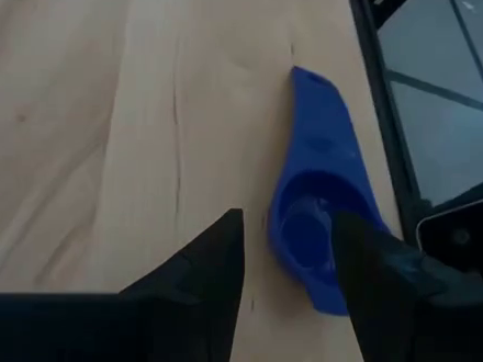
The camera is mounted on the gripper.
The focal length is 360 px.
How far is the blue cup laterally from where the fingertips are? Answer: Right: 14 mm
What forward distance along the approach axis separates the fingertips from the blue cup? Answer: ~43 mm
